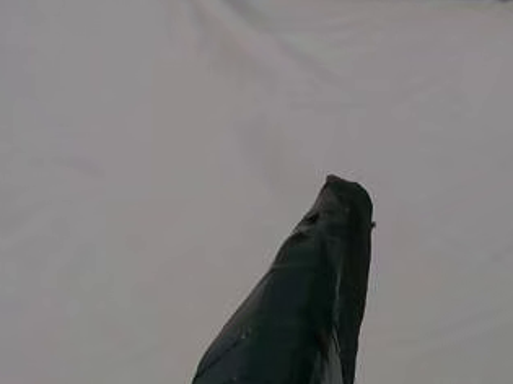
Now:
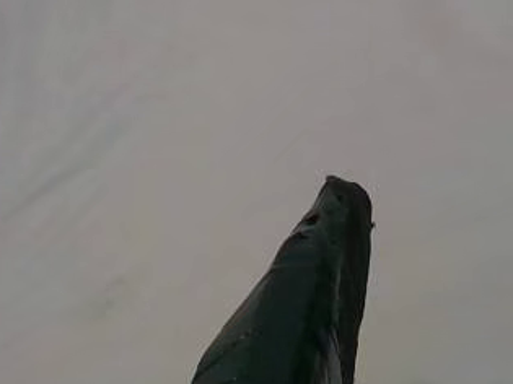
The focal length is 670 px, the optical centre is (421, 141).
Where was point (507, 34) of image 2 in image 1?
[346, 146]
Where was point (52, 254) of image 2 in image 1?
out of view
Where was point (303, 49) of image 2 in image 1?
[139, 190]
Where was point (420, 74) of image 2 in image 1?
[260, 200]
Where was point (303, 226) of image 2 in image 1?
on the gripper
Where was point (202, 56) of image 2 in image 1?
[31, 212]
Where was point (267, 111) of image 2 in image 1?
[98, 265]
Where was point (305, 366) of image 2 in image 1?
on the gripper
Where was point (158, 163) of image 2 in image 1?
out of view
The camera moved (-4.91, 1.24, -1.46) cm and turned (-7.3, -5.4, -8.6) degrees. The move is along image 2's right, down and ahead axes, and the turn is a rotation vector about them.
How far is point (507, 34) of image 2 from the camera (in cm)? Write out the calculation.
In image 1: (346, 146)
Lens distortion: small
Corrected for the turn = (346, 146) rotated by (7.3, 5.4, 8.6) degrees = (415, 54)
Shift in x = 415 − 507 = -92 px
Pixels from centre = 415 − 421 = -6 px
Depth = (focal length × move right − pixels from centre × move ahead) / shift = (670 × (-4.91) − (-6) × (-1.46)) / (-92) = (-3289.7 − 8.76) / (-92) = -3298.46 / (-92) = 35.9 cm
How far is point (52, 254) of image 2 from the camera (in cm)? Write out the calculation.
In image 1: out of view, so can't triangulate
Estimated depth ≈ 33.0 cm
